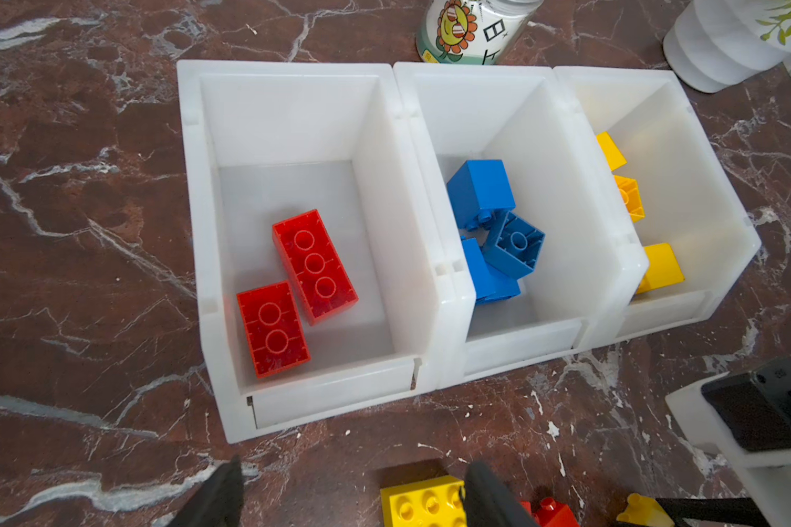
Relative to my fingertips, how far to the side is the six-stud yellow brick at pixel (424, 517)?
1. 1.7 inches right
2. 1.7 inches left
1
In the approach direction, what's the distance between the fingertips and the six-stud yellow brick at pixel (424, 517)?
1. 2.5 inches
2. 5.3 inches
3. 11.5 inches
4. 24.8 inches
1
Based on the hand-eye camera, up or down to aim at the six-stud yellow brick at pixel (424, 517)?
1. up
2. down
2
